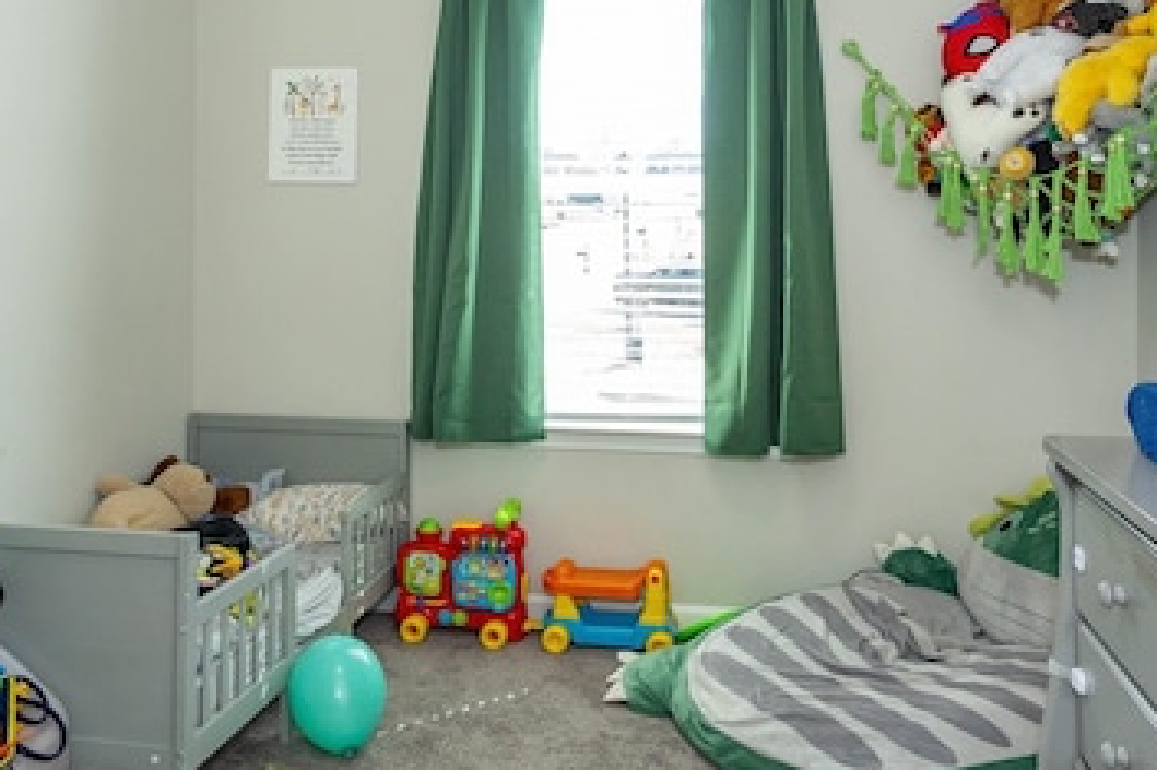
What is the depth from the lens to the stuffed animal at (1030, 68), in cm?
233.0
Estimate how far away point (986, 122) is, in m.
2.393
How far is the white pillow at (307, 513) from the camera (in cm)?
276.5
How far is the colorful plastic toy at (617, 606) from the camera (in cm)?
283.4
